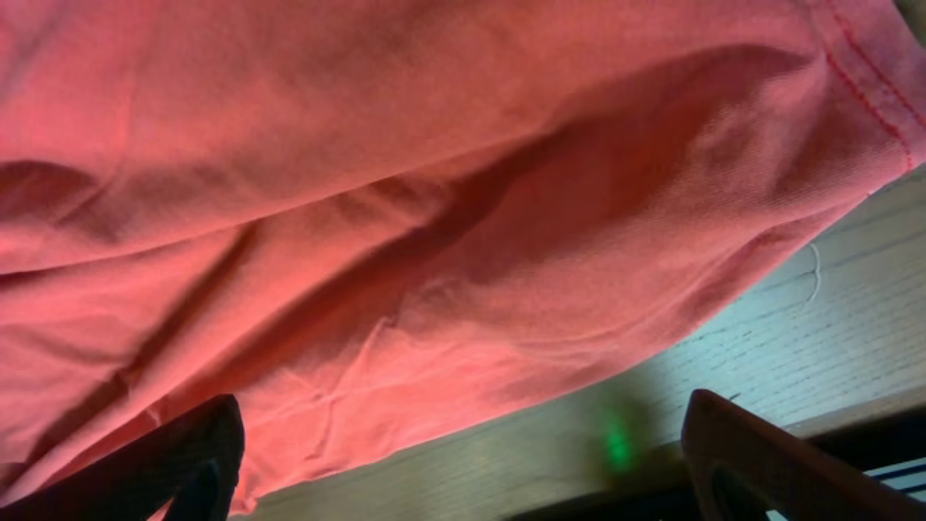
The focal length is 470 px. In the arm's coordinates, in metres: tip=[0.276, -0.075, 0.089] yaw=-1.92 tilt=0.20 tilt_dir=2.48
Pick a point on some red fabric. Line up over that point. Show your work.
Red fabric: pixel (378, 214)
Spot straight below the gripper: (477, 191)
Error right in the picture ≈ -0.040 m
Error up in the picture ≈ -0.012 m
Picture right, in the arm's axes = (cos(yaw), sin(yaw)) = (cos(-1.92), sin(-1.92)) = (-0.342, -0.940)
Picture up, in the arm's axes = (-sin(yaw), cos(yaw)) = (0.940, -0.342)
Move = error right × picture right + error up × picture up = -0.040 × (-0.342, -0.940) + (-0.012) × (0.940, -0.342) = (0.002, 0.042) m
Goal = tip + move = (0.276, -0.075) + (0.002, 0.042) = (0.278, -0.033) m
Length of the move = √(0.002² + 0.042²) = 0.042 m
Already lined up (within 0.02 m)? 0.042 ≥ 0.02, so no
